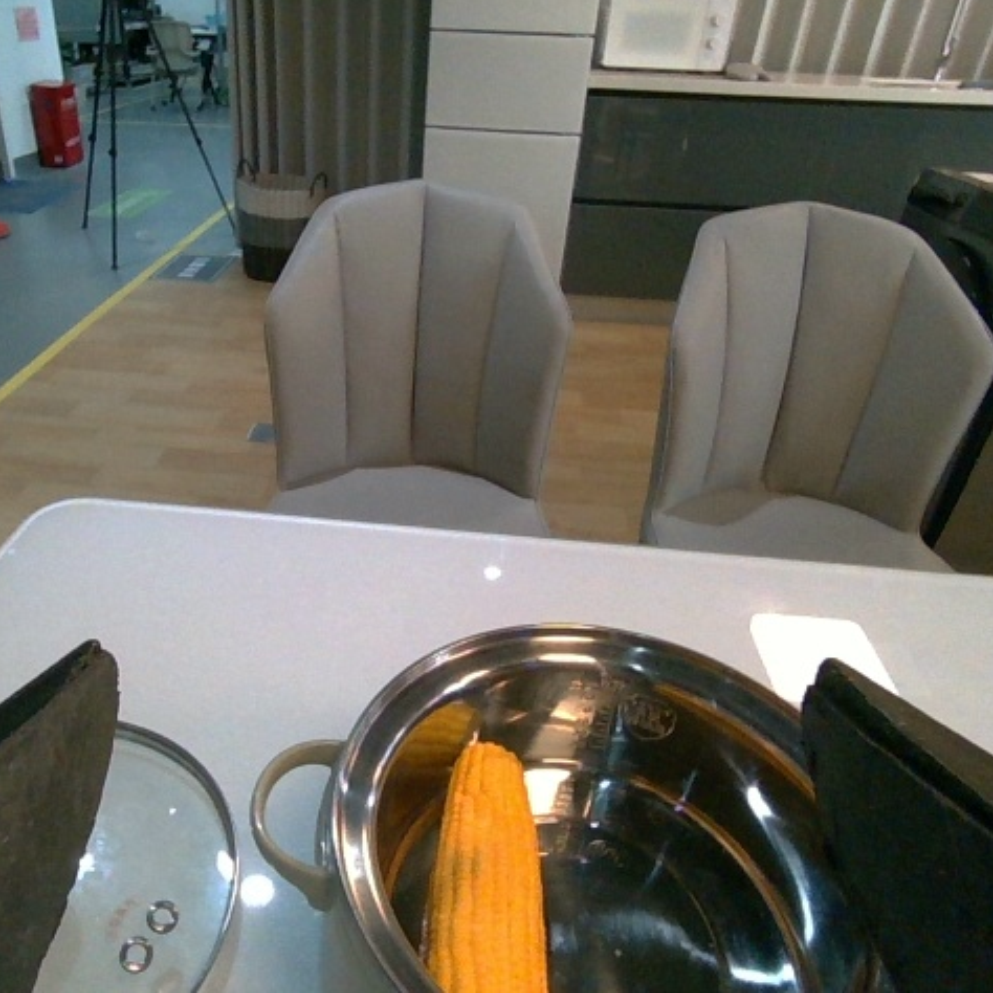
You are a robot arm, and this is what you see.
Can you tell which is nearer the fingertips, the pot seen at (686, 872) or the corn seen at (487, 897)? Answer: The corn.
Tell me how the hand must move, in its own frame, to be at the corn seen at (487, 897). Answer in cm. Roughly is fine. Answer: Right 3 centimeters, then down 24 centimeters, then forward 13 centimeters.
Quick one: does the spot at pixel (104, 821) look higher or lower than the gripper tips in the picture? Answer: Lower.
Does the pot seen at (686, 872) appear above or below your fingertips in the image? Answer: Below.
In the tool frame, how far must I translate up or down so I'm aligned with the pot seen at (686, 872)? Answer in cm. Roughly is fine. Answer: Down 31 centimeters.
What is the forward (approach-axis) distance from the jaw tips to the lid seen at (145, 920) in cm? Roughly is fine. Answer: Roughly 20 centimeters.
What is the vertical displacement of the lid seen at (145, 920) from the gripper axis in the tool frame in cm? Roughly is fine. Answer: Down 35 centimeters.
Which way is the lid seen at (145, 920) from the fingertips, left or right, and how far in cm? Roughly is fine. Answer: Left 13 centimeters.
